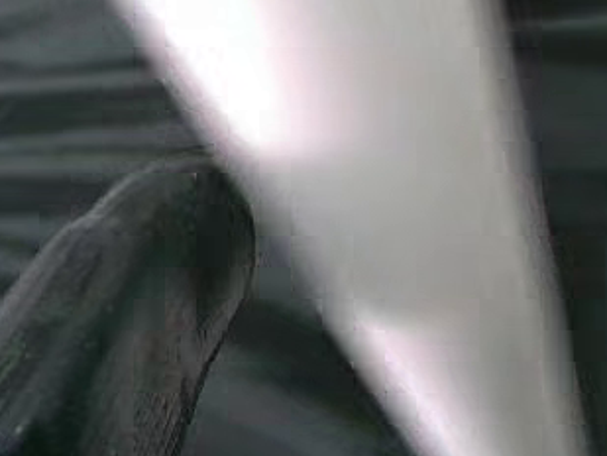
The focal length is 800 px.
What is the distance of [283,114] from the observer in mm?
83

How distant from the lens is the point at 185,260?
83mm

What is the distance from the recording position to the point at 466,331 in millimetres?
105

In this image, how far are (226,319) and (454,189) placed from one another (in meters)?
0.031

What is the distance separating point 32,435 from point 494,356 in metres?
0.066

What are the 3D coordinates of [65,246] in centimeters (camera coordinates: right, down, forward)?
(-2.1, 0.1, 7.5)

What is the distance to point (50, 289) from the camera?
0.230 ft

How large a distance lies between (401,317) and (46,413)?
0.165ft

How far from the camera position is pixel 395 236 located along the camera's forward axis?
0.309 ft

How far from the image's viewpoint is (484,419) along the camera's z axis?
12.1 cm

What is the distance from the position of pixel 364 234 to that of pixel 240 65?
26 millimetres

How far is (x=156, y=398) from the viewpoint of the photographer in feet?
0.259

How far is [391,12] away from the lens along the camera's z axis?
0.245 ft

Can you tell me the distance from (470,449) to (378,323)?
36 mm

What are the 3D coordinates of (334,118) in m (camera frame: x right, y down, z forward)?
(0.003, -0.011, 0.083)

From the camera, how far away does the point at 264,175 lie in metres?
0.090

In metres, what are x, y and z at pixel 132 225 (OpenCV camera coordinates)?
(-0.016, 0.000, 0.078)
